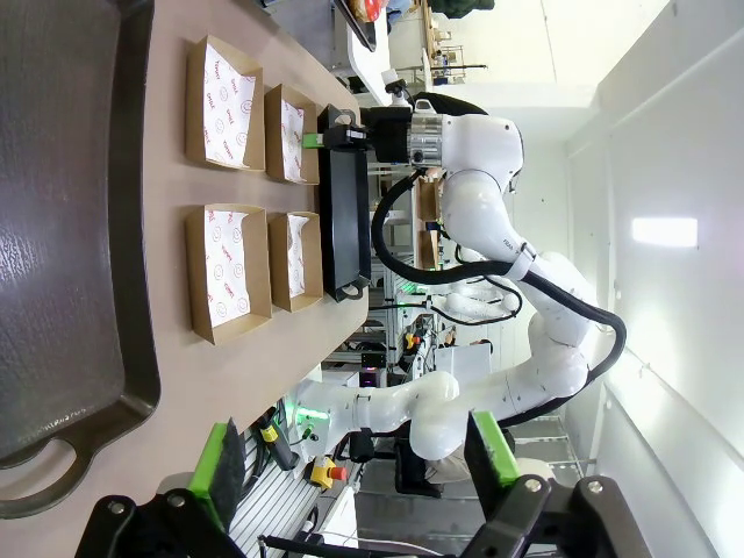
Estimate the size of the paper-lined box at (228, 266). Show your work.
Actual size ~ 15.5 cm
Edges: (225, 203), (232, 338)
Apparent size = sqrt((232 - 225)**2 + (338 - 203)**2) = 135 px
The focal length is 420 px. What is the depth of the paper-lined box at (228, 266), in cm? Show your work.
Depth = focal length * actual size / apparent size = 420 * 15.5 / 135 = 48.2 cm
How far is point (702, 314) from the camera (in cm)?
202.1
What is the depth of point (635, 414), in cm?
285.2
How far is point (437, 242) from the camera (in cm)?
289.5
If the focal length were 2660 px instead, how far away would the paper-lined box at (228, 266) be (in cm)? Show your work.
Depth = focal length * actual size / apparent size = 2660 * 15.5 / 135 = 305.4 cm
